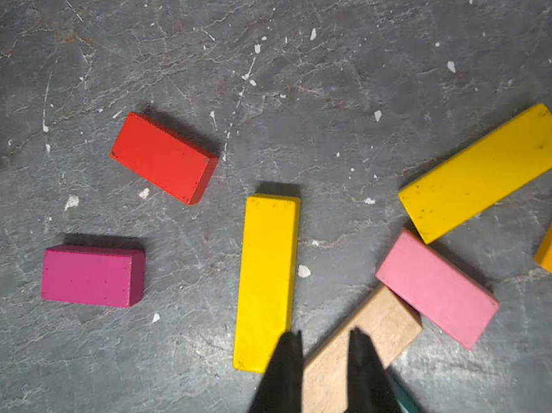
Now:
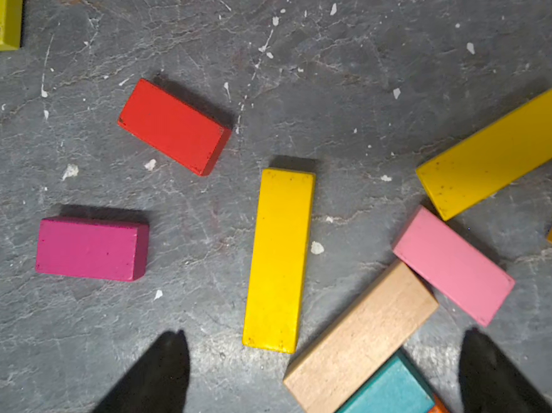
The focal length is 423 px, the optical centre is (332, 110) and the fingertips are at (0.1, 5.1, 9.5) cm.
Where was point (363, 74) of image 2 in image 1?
[344, 97]
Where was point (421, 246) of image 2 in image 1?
[403, 270]
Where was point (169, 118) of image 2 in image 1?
[157, 150]
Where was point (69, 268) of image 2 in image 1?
[72, 296]
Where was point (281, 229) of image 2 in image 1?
[266, 255]
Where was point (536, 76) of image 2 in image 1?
[519, 92]
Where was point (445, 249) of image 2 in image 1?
[428, 273]
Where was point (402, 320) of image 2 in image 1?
[386, 344]
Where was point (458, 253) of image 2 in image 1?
[440, 276]
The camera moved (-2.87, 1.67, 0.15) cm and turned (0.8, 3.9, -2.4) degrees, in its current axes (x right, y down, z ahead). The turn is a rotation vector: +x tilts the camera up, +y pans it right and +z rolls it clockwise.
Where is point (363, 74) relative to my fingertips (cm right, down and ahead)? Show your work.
Match in image 1: (344, 97)
Lens distortion: small
With the camera's turn undone = (344, 97) rotated by (-0.8, -3.9, 2.4) degrees = (316, 103)
Disparity in x = 316 − 363 = -47 px
Pixels from centre = 316 − 332 = -16 px
Depth = (focal length × move right − pixels from centre × move ahead) / disparity = (423 × (-2.87) − (-16) × 0.15) / (-47) = (-1214.01 − (-2.4)) / (-47) = -1211.61 / (-47) = 25.8 cm
Right of the camera = (x − centre x) × depth / focal length = (363 − 332) × 25.8 / 423 = 1.9 cm
Down from the camera = (y − centre y) × depth / focal length = (74 − 110) × 25.8 / 423 = -2.2 cm
From the fingertips = (right, down, depth) − fingertips = (1.9, -2.2, 25.8) − (0.1, 5.1, 9.5) = (1.8, -7.3, 16.3) cm
Is that point where the fingertips would close? no
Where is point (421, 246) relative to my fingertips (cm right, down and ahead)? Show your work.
Match in image 1: (403, 270)
Lens distortion: small
With the camera's turn undone = (403, 270) rotated by (-0.8, -3.9, 2.4) degrees = (367, 278)
Disparity in x = 367 − 421 = -54 px
Pixels from centre = 367 − 332 = 35 px
Depth = (focal length × move right − pixels from centre × move ahead) / disparity = (423 × (-2.87) − 35 × 0.15) / (-54) = (-1214.01 − 5.25) / (-54) = -1219.26 / (-54) = 22.6 cm
Right of the camera ≈ 4.8 cm
Down from the camera ≈ 6.8 cm
From the fingertips = (right, down, depth) − fingertips = (4.8, 6.8, 22.6) − (0.1, 5.1, 9.5) = (4.7, 1.7, 13.1) cm
Is that point where the fingertips would close? no
